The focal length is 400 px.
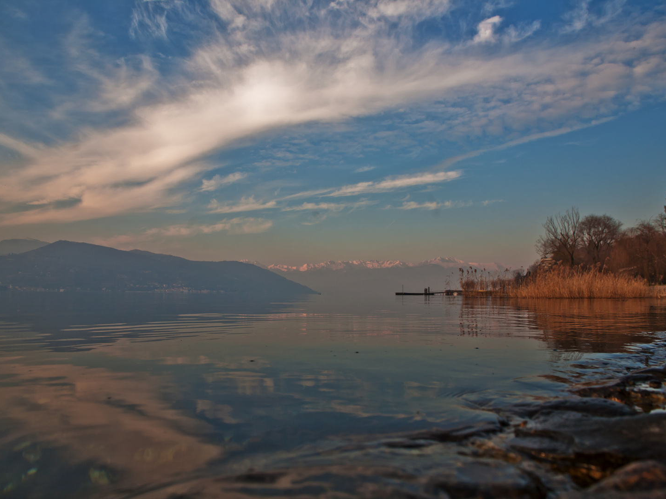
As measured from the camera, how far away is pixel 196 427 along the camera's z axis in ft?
11.9

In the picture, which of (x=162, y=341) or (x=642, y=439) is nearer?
(x=642, y=439)

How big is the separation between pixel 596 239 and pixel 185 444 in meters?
72.7

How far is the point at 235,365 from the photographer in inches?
258

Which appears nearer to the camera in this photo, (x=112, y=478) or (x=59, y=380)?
(x=112, y=478)

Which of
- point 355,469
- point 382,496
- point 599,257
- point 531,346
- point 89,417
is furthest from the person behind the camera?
point 599,257

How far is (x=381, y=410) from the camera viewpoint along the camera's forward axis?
3.97 m

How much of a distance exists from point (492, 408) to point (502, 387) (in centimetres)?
97

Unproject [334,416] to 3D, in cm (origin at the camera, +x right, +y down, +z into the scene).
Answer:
(1, 162, 383)

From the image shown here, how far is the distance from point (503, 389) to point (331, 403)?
81.4 inches

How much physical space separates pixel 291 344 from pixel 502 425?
620 cm

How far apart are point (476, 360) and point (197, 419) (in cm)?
475

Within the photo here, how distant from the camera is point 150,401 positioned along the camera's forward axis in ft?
14.7

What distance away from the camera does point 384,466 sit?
8.46 feet

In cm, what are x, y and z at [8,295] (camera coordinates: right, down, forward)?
(-5178, 748, 6253)

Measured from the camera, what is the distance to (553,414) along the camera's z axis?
11.4 feet

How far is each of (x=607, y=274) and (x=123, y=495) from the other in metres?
40.0

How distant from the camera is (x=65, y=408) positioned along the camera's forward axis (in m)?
4.24

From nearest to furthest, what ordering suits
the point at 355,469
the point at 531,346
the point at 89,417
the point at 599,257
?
the point at 355,469, the point at 89,417, the point at 531,346, the point at 599,257

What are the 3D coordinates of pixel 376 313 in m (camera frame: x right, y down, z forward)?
(2.27, 3.43, 20.92)

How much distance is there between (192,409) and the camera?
417cm

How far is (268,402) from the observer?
4.38 m

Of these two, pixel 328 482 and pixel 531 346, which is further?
pixel 531 346
